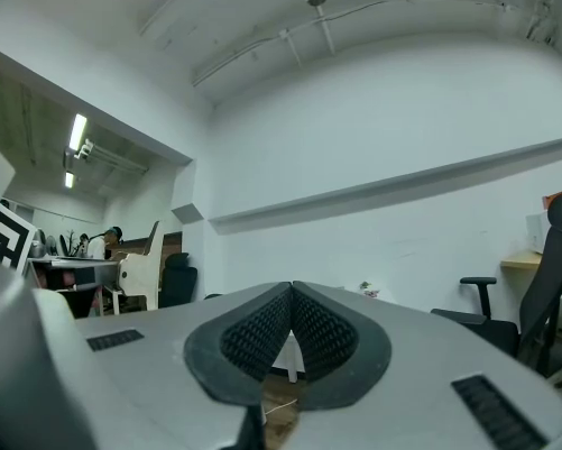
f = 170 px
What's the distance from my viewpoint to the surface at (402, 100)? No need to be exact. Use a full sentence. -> The scene depth at the surface at (402, 100) is 36 inches.
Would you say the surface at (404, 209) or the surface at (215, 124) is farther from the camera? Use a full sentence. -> Between the surface at (404, 209) and the surface at (215, 124), the object deeper in the scene is the surface at (215, 124).
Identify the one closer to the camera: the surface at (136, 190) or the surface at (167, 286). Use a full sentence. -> Comparing the surface at (136, 190) and the surface at (167, 286), the smaller distance from the camera belongs to the surface at (167, 286).
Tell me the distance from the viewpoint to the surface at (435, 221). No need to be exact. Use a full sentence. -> Relative to the camera, the surface at (435, 221) sits at a depth of 36 inches.
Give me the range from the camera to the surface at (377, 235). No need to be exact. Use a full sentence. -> The camera sees the surface at (377, 235) at a depth of 44 inches.
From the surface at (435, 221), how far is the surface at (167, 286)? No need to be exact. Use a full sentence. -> From the surface at (435, 221) to the surface at (167, 286) it is 94 inches.
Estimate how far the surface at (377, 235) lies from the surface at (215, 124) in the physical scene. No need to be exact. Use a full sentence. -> The vector from the surface at (215, 124) to the surface at (377, 235) has a length of 89 inches.
